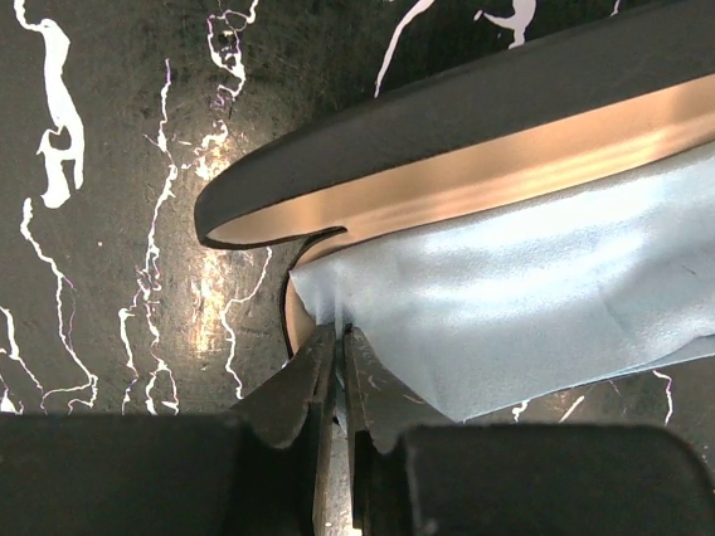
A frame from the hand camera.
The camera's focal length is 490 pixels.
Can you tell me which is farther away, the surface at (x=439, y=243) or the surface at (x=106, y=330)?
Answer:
the surface at (x=106, y=330)
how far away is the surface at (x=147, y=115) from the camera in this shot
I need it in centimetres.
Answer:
approx. 14.0 centimetres
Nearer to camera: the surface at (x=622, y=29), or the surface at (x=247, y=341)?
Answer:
the surface at (x=622, y=29)
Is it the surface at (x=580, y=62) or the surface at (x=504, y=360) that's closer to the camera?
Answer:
the surface at (x=580, y=62)
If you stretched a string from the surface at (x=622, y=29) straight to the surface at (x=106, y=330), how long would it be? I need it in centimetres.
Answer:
approx. 16.1 centimetres
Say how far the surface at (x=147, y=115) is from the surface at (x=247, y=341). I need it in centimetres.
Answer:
approx. 7.7 centimetres
